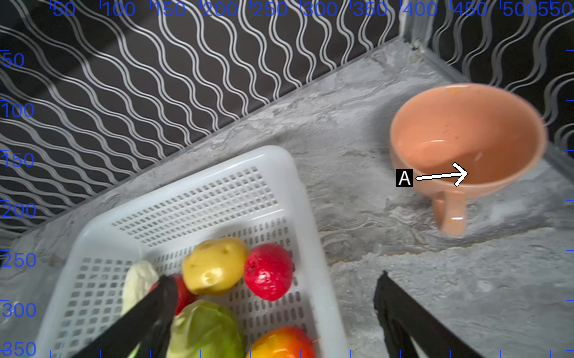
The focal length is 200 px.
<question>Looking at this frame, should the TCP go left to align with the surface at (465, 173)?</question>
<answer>No.</answer>
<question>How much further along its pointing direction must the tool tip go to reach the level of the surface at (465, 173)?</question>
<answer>The remaining forward travel before the fingers are even with the surface at (465, 173) is 148 millimetres.</answer>
